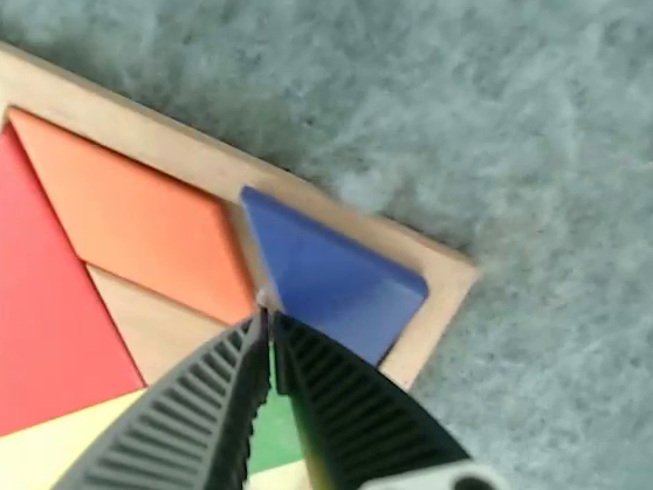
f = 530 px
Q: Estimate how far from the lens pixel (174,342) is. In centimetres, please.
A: 13 cm
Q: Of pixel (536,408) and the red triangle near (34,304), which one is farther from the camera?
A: Pixel (536,408)
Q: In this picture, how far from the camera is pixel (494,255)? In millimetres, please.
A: 134 mm
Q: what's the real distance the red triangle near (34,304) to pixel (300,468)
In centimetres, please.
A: 8 cm
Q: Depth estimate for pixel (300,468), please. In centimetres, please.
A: 15 cm
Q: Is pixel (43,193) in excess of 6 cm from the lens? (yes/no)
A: Yes
